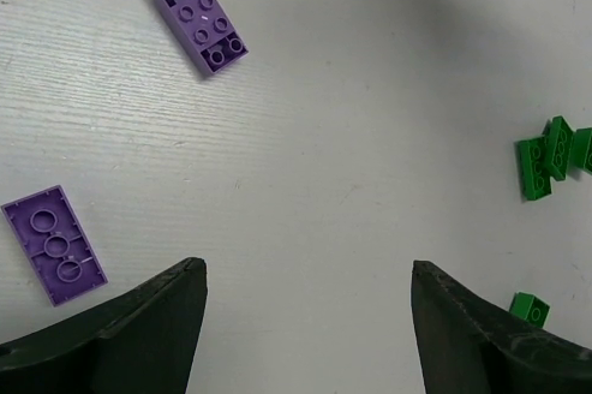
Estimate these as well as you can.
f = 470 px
**Dragging the small dark green lego at x=528, y=308 to the right in the image: away from the centre or toward the centre?
Options: away from the centre | toward the centre**
away from the centre

**To reach the small dark green lego at x=528, y=308 from the image centre, should the gripper move towards or away from the image's right edge?
Options: away from | towards**
towards

**If the robot collected items in top-down order as shown in the photo, which of the purple lego at x=42, y=219 or the small dark green lego at x=528, y=308 would be collected earlier?
Options: the small dark green lego | the purple lego**
the purple lego

**Which of the small dark green lego at x=528, y=308 or the purple lego at x=42, y=219 sits with a smaller gap to the image's upper border?
Options: the small dark green lego | the purple lego**
the purple lego

